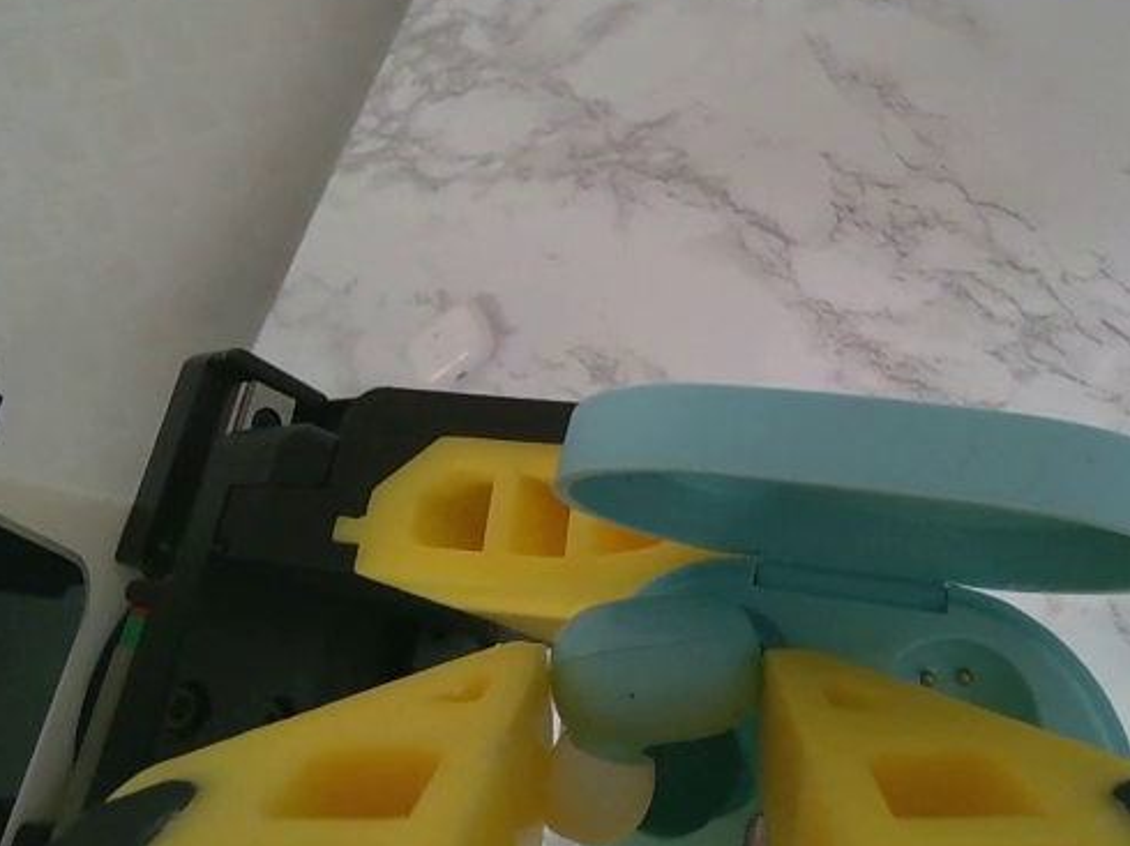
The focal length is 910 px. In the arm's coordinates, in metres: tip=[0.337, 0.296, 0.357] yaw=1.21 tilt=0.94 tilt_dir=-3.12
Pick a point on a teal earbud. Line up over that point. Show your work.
Teal earbud: pixel (656, 665)
Where the gripper would land: (666, 676)
Offset right in the picture ≈ 0.001 m
Offset up in the picture ≈ 0.001 m
Picture right, in the arm's axes = (cos(yaw), sin(yaw)) = (cos(1.21), sin(1.21)) = (0.353, 0.936)
Picture up, in the arm's axes = (-sin(yaw), cos(yaw)) = (-0.936, 0.353)
Move = offset right × picture right + offset up × picture up = 0.001 × (0.353, 0.936) + 0.001 × (-0.936, 0.353) = (-0.001, 0.001) m
Goal = tip + move = (0.337, 0.296) + (-0.001, 0.001) = (0.336, 0.297) m
Distance to move = √((-0.001)² + 0.001²) = 0.001 m
Lined up already (within 0.02 m)? 0.001 < 0.02, so yes
